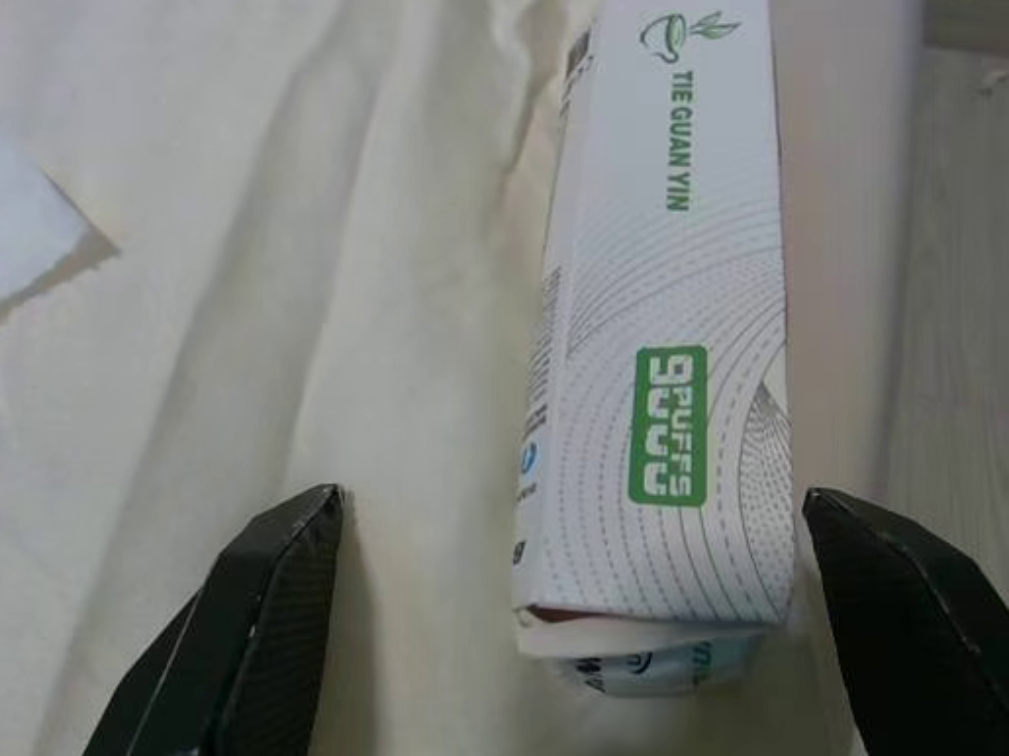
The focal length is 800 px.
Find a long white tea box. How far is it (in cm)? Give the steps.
Position in the image: (669, 337)
Opposite edges: (541, 322), (786, 322)
Size in the image = 786 - 541 = 245 px
Physical size ≈ 3.3 cm
Depth = focal length × physical size / size in the image = 800 × 3.3 / 245 = 10.8 cm
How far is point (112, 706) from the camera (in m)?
0.069
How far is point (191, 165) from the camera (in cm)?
13.6
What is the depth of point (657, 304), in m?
0.110
